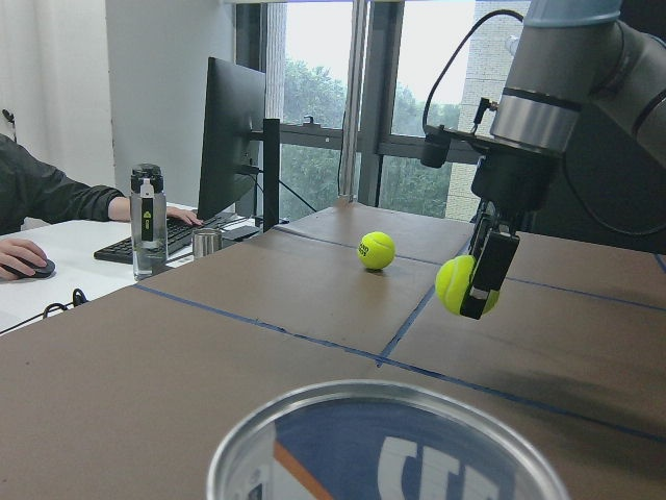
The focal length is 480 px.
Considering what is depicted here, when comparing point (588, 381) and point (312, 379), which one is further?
point (588, 381)

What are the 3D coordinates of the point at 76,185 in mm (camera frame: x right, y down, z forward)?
(-754, -196, 1420)

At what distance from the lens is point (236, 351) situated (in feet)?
1.858

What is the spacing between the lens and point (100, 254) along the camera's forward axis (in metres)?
1.122

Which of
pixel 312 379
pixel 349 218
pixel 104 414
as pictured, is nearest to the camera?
pixel 104 414

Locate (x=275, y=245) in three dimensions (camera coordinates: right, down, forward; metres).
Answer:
(-0.118, -0.015, 0.982)

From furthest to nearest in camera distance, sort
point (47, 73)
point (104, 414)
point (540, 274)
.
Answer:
point (47, 73)
point (540, 274)
point (104, 414)

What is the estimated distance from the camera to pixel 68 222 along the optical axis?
55.01 inches

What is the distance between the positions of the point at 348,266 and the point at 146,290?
1.147ft

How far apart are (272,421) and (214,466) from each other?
0.071 meters

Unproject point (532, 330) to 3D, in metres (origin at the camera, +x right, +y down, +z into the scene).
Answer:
(0.279, 0.109, 0.679)

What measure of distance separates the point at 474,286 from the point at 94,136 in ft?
7.331

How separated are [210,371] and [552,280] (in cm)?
65.5

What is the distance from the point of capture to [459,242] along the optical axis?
1.100 m

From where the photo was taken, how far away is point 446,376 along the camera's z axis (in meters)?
0.548

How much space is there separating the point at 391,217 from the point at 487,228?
0.832 meters

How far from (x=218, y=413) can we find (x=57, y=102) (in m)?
2.304

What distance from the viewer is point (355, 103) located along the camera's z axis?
132.2cm

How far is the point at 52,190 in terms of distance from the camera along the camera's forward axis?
136.0 centimetres

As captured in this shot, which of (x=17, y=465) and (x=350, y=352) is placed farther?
(x=350, y=352)

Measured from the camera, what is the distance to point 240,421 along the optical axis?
0.445m

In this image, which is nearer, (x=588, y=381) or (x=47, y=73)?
(x=588, y=381)

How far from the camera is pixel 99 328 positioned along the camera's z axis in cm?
59.3
